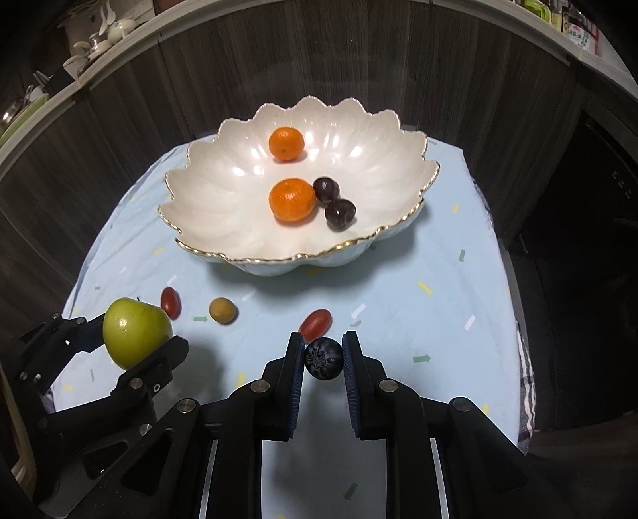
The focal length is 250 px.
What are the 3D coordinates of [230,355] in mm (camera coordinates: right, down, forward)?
(-77, 67, 187)

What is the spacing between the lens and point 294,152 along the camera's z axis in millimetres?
293

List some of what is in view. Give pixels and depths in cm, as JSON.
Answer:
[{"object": "dark blueberry", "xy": [322, 358], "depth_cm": 11.6}, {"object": "blue cloth", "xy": [438, 304], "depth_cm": 19.3}]

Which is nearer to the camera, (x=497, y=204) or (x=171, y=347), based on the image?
(x=171, y=347)

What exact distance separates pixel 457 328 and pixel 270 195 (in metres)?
0.212

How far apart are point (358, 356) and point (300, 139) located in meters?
0.284

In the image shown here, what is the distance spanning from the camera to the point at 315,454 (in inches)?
5.57

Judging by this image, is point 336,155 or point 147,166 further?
point 147,166

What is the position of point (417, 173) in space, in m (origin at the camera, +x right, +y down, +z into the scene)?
(0.094, -0.100, 0.216)

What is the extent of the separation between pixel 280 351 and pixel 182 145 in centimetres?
46.7

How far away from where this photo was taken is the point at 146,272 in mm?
237

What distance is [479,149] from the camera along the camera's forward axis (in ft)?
1.522

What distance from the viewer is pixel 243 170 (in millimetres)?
302

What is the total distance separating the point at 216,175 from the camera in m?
0.279

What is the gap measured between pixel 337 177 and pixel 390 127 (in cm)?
9.6

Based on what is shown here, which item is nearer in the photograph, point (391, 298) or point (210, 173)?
point (391, 298)

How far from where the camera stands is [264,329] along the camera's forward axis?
19.8cm

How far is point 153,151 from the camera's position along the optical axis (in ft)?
1.910
